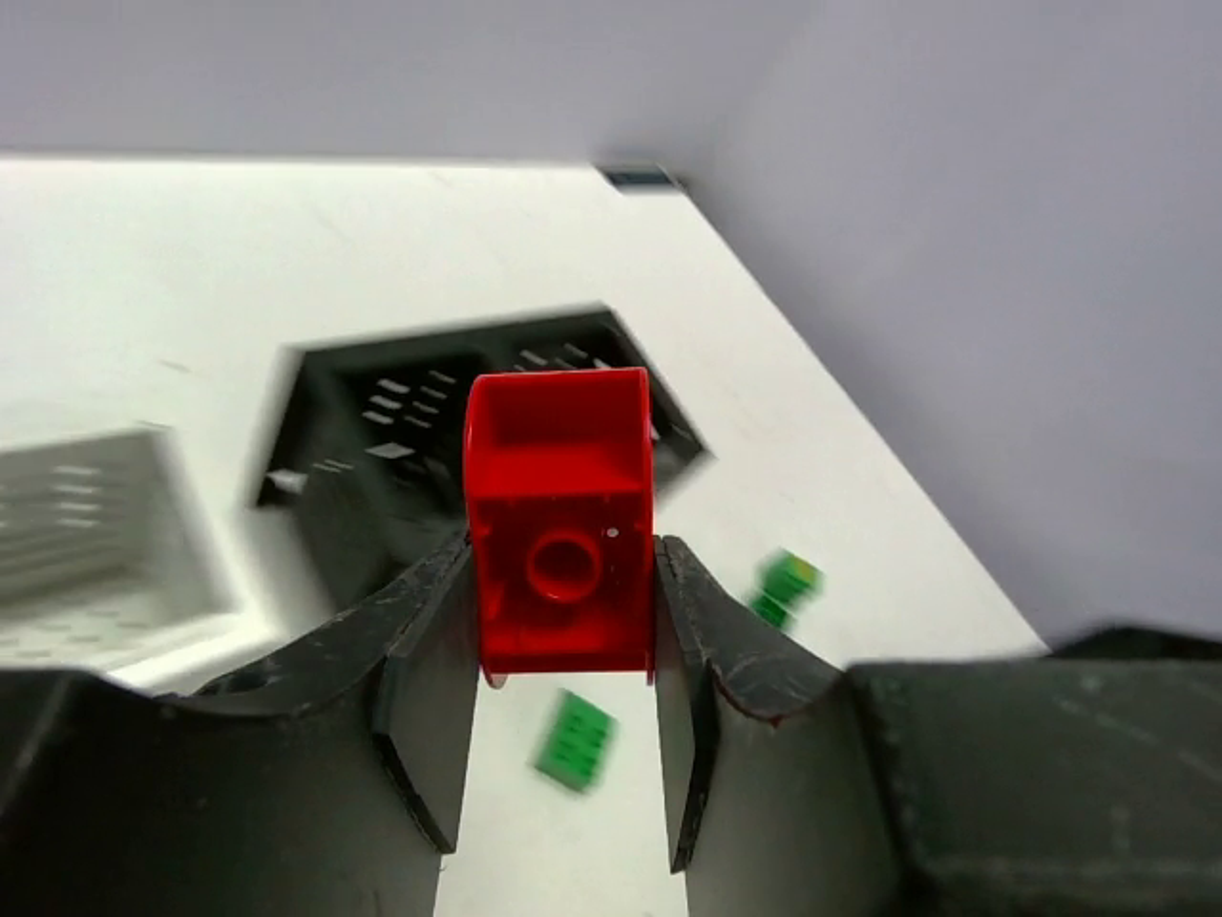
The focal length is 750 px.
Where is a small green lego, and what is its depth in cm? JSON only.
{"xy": [569, 759], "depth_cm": 39.2}
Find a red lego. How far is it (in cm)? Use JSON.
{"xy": [558, 453], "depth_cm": 13.5}
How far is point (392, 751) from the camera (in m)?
0.083
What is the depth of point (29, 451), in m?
0.237
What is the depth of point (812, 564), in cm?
60.2
